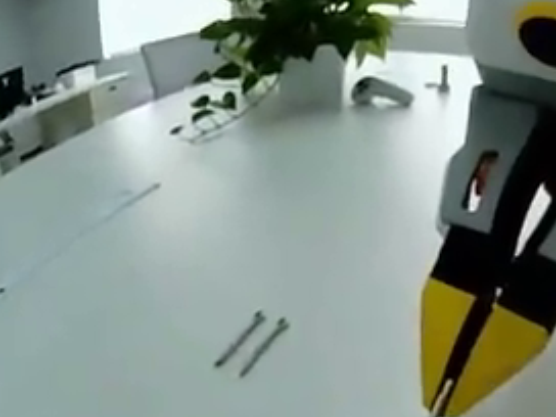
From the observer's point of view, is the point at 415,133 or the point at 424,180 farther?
the point at 415,133

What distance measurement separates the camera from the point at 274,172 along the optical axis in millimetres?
539

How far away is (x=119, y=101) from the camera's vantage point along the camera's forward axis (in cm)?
304.9

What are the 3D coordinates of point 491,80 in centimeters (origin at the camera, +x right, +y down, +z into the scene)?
(7.9, -5.3, 15.0)

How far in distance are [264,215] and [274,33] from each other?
48.8 centimetres

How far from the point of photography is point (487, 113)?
0.16 m

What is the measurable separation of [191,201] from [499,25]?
418 millimetres

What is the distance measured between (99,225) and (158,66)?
4.045 ft

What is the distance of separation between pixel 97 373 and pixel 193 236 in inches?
7.00

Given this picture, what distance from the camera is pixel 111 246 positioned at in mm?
430

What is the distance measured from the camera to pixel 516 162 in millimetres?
144

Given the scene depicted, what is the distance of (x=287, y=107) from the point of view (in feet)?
2.87

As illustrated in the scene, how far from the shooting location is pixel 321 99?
2.820 ft

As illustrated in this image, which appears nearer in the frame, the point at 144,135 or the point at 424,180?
the point at 424,180

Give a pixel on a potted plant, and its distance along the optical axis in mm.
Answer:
[301, 3], 776 mm

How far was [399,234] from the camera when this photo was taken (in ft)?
1.20

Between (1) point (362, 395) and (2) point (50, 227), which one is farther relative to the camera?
(2) point (50, 227)

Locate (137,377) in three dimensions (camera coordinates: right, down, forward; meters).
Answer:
(-0.096, 0.102, 0.257)
